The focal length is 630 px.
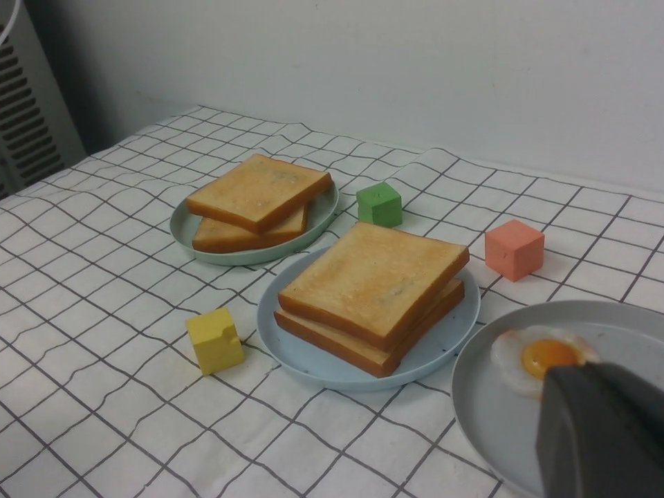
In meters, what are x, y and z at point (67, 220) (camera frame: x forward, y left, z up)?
(0.767, 0.321, 0.034)

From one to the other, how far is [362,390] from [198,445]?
0.405ft

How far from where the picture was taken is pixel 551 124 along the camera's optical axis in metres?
0.654

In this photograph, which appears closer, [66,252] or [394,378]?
[394,378]

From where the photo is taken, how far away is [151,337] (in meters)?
0.555

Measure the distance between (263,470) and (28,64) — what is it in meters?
0.938

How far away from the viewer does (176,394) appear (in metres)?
0.491

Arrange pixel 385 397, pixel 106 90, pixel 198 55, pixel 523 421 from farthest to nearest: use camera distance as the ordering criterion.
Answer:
pixel 106 90, pixel 198 55, pixel 385 397, pixel 523 421

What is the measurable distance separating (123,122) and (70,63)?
0.520 feet

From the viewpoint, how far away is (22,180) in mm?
1125

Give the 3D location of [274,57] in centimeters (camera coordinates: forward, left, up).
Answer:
(86.4, 7.9, 26.2)

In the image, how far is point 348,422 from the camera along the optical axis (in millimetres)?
442

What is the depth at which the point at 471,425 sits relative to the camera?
41.7cm

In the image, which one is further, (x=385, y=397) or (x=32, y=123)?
(x=32, y=123)

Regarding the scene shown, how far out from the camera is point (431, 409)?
440 mm

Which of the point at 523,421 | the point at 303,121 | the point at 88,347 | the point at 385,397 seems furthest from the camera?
the point at 303,121

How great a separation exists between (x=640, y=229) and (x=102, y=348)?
497 millimetres

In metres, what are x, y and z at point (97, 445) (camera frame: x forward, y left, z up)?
(0.461, 0.172, -0.144)

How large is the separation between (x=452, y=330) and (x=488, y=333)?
3.7 cm

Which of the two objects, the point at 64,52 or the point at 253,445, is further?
the point at 64,52

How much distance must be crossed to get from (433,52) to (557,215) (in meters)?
0.231

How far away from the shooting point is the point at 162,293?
609 mm

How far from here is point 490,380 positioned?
0.448 meters
